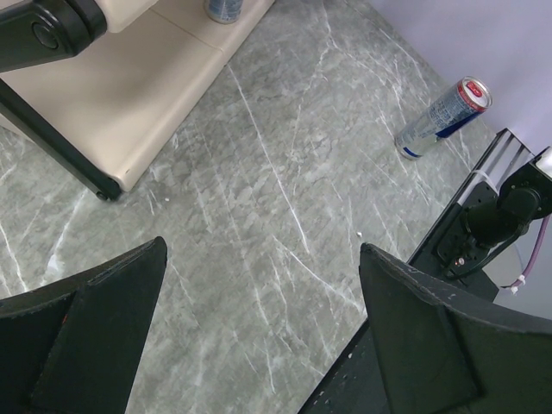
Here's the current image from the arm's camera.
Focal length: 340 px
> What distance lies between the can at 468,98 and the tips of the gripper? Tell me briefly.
The separation between the fingertips and the can at 468,98 measures 15.9 inches.
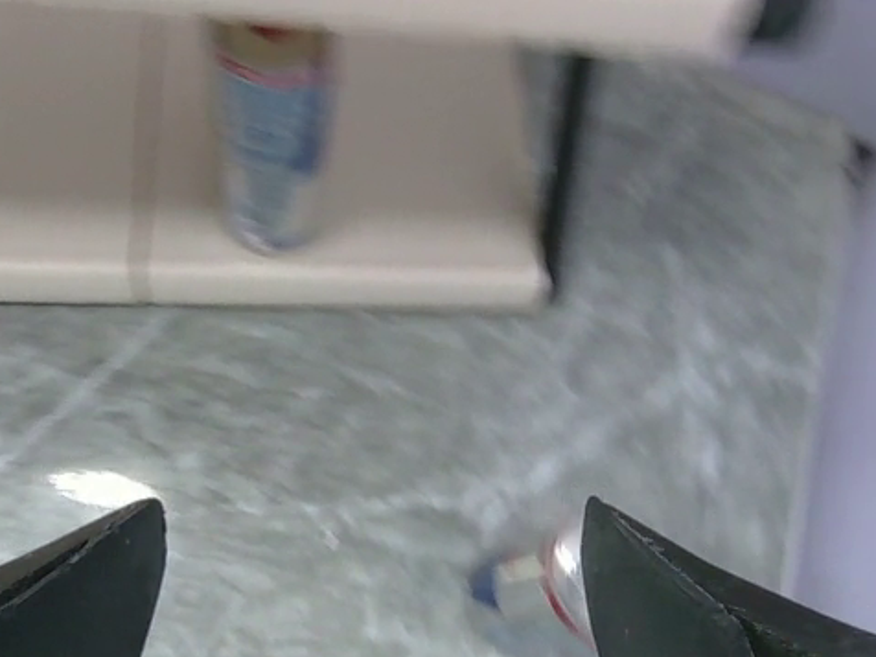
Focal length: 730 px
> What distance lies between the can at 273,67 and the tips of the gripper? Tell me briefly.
The separation between the fingertips and the can at 273,67 measures 8.3 inches.
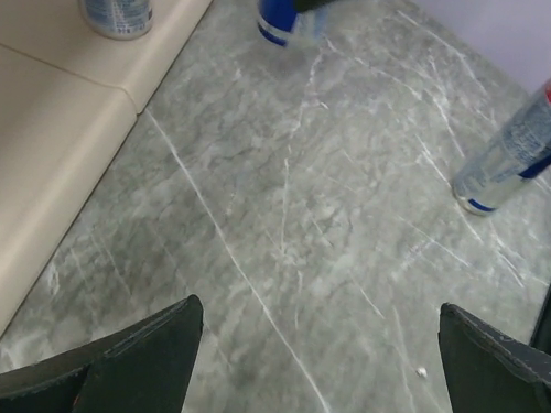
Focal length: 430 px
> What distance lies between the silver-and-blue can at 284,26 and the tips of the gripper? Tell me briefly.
The separation between the fingertips and the silver-and-blue can at 284,26 measures 9.8 inches.
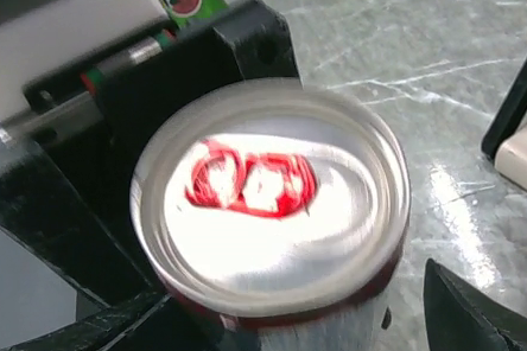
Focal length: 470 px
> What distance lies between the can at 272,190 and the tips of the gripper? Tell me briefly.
The separation between the fingertips and the can at 272,190 measures 2.6 inches.
